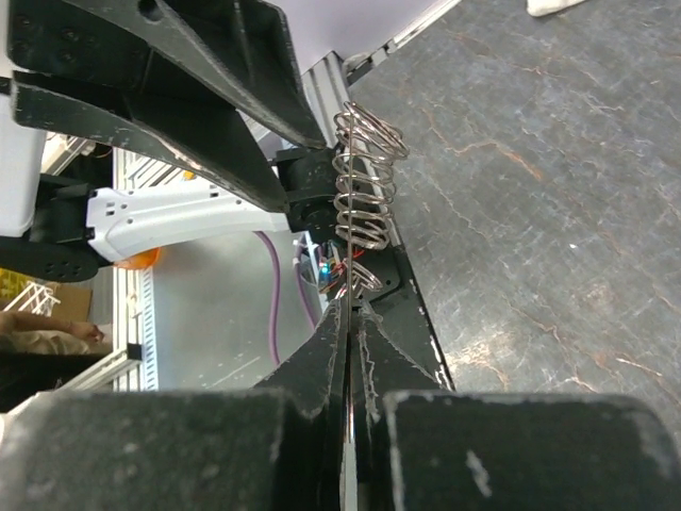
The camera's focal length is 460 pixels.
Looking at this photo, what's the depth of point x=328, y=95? 69.5 cm
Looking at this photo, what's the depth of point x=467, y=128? 53.4 cm
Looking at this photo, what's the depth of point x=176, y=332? 74.7 cm
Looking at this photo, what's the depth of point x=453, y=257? 49.9 cm
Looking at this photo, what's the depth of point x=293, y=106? 19.5 cm
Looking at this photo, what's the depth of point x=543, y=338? 42.1 cm
